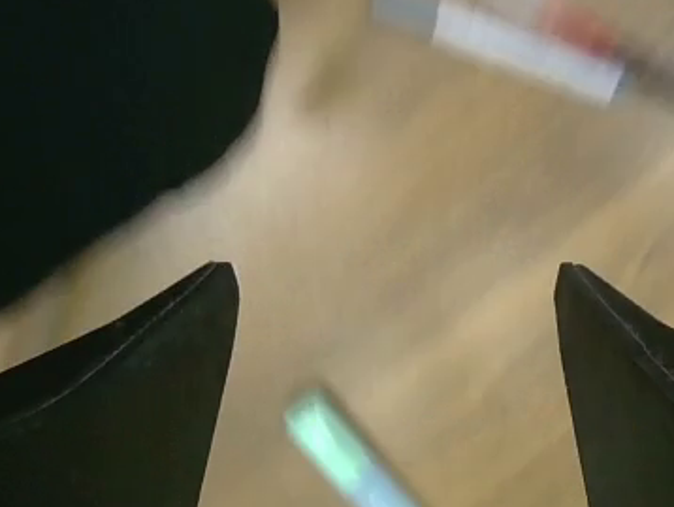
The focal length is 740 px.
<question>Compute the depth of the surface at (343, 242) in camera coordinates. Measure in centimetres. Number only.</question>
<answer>35.9</answer>
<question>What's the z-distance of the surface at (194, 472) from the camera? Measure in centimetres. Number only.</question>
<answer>13.0</answer>
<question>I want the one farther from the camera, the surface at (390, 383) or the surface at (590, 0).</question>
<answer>surface at (390, 383)</answer>
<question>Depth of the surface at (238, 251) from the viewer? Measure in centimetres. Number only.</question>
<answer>36.7</answer>
